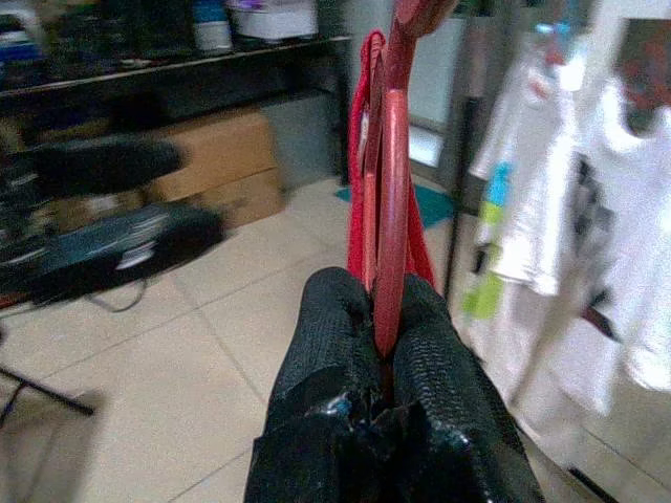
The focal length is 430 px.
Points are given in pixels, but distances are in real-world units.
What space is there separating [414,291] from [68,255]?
119 mm

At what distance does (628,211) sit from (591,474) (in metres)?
0.696

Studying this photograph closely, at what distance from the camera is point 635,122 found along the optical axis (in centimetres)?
52.3

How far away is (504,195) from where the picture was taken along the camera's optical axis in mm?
774

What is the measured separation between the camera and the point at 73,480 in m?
0.954

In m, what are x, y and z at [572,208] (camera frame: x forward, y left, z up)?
(0.658, -0.372, 0.060)

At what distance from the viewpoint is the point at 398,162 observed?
0.208ft

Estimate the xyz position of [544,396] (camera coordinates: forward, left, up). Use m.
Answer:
(0.705, -0.351, -0.251)

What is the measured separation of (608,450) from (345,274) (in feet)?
3.790

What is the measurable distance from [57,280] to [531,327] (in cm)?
68.5

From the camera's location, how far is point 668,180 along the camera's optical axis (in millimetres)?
448

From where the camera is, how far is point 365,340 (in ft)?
0.223

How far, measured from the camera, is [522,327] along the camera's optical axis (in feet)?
2.245

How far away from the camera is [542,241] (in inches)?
21.10

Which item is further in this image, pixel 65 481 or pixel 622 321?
pixel 65 481

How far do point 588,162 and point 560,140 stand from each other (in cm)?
15.9

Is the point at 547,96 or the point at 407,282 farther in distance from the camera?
the point at 547,96

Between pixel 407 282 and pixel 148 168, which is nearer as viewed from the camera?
pixel 407 282

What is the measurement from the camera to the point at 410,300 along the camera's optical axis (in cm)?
8.0

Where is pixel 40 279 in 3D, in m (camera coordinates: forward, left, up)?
(0.135, 0.095, -0.011)

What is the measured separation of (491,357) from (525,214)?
31.3 centimetres

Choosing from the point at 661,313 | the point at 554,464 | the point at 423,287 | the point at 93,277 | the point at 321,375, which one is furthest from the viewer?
the point at 554,464

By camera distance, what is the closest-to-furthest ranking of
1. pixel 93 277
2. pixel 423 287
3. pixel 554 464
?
pixel 423 287 → pixel 93 277 → pixel 554 464
